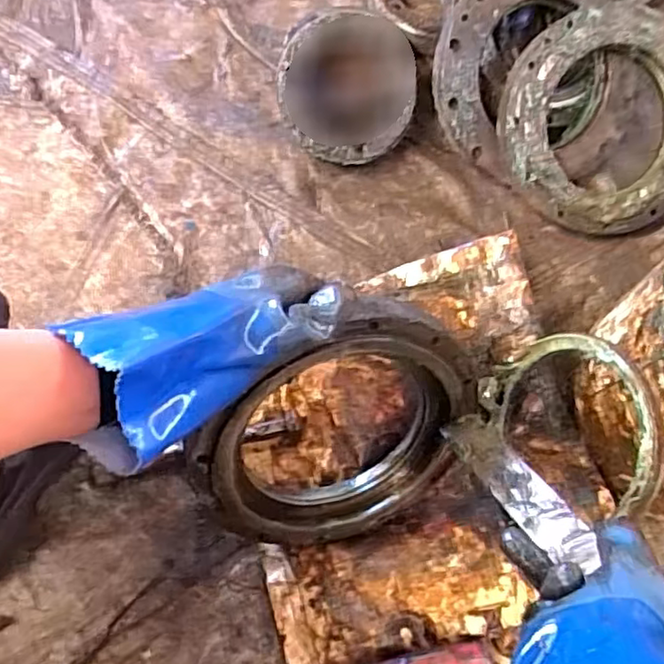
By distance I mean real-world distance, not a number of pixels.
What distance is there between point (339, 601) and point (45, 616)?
0.267 metres

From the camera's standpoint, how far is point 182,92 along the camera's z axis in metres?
0.801

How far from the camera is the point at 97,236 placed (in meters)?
0.733

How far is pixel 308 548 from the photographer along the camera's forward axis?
1.993 feet

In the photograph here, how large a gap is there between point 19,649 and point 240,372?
15.40 inches

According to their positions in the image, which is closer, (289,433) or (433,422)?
(433,422)

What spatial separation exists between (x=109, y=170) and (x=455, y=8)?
0.430 metres

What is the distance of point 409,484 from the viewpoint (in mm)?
595

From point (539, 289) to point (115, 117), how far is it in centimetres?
54.4

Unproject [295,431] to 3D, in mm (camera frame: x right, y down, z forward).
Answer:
(-36, 100, 650)

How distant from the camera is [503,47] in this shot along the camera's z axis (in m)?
0.711

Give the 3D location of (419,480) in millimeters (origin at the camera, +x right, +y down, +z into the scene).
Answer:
(81, 138, 594)

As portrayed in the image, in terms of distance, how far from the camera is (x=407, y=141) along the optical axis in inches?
31.47

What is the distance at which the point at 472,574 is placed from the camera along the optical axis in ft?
1.957

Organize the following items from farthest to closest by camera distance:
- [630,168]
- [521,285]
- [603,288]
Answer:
[630,168] → [603,288] → [521,285]

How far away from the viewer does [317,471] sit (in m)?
0.639

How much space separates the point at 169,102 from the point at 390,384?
0.449m

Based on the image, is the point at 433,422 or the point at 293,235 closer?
the point at 433,422

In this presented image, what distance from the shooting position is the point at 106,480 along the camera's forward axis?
0.641 meters

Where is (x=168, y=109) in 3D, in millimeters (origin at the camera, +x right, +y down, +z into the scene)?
(-199, -271, 791)

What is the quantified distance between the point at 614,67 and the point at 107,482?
701mm

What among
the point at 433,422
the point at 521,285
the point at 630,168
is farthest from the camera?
the point at 630,168
